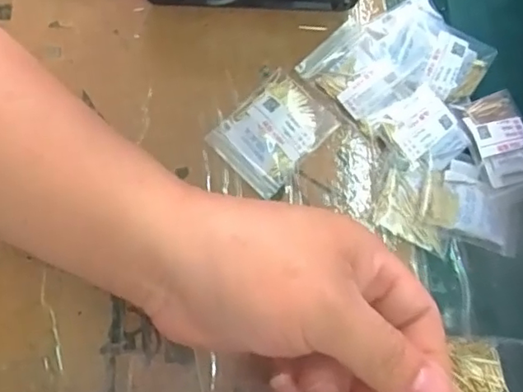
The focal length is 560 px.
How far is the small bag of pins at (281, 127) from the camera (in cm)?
30.3
